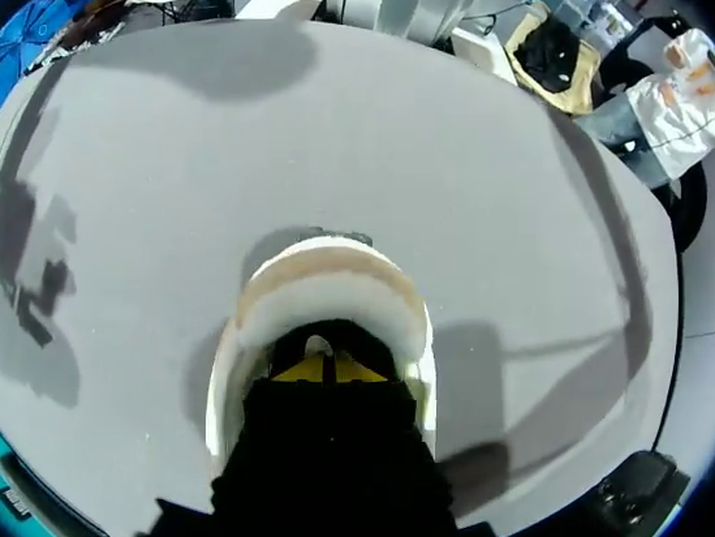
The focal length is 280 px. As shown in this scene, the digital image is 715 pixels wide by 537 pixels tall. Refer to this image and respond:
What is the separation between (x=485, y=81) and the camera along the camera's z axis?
0.238 metres

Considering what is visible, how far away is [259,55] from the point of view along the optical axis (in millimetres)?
192

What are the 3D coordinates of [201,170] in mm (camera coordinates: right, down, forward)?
(-113, -70, 167)

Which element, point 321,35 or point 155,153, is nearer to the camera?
point 155,153

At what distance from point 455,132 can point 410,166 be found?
65mm

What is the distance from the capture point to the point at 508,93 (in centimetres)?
24.4

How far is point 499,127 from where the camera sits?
0.226m

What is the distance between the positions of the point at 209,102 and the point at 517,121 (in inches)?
12.20

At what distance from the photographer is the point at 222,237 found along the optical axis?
0.537ft

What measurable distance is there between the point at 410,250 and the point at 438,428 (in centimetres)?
12.9

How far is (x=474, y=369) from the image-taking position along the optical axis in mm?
180

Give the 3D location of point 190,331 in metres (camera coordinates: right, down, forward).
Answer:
(-0.106, 0.042, 0.150)

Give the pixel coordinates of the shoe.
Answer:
[326, 274]

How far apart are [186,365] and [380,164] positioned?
19.5 centimetres

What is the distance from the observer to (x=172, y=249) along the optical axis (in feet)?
0.511

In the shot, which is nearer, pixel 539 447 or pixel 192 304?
pixel 192 304

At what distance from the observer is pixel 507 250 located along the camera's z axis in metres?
0.201

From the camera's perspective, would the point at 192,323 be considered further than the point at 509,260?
No
